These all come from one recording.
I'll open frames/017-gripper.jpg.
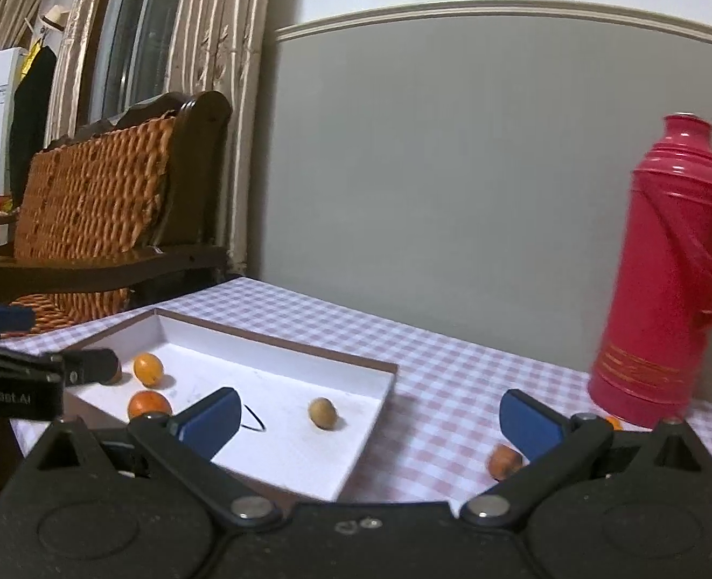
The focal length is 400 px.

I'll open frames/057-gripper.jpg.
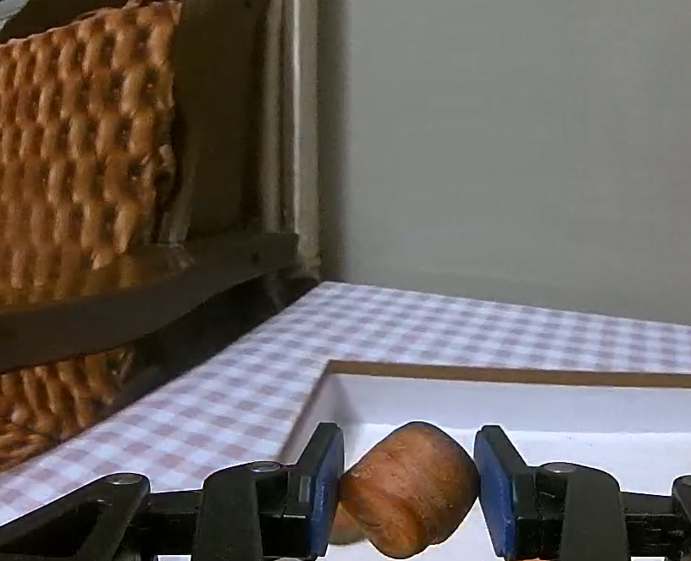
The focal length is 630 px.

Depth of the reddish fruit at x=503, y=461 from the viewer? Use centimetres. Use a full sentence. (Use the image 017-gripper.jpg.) The reddish fruit at x=503, y=461 lies at roughly 28.8 cm from the camera.
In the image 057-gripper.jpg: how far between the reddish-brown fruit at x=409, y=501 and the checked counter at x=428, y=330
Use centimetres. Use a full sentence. A straight line from the reddish-brown fruit at x=409, y=501 to the checked counter at x=428, y=330 would be 48.7 cm long.
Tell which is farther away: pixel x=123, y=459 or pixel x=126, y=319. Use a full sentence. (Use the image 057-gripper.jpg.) Between pixel x=123, y=459 and pixel x=126, y=319, the greater distance from the camera belongs to pixel x=126, y=319.
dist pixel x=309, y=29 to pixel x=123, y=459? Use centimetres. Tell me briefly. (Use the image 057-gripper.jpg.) Going straight from pixel x=309, y=29 to pixel x=123, y=459 covers 54.1 cm.
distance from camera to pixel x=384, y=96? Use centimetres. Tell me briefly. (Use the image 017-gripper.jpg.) Measured from the camera, pixel x=384, y=96 is 64.6 cm away.
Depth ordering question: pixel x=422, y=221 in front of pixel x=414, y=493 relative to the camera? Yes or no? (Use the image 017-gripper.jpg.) no
